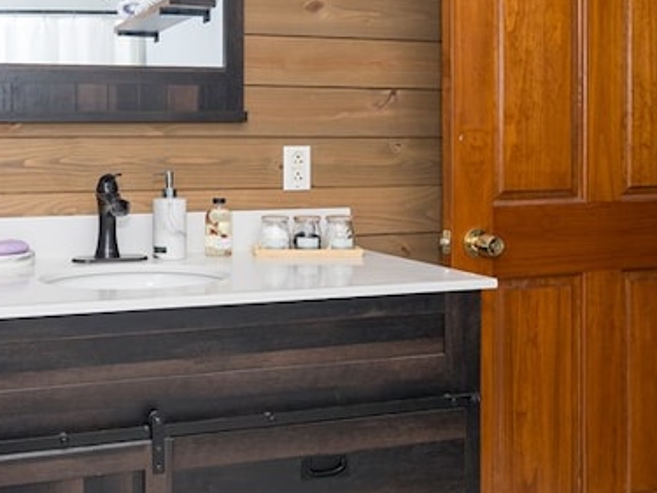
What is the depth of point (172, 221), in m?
2.369
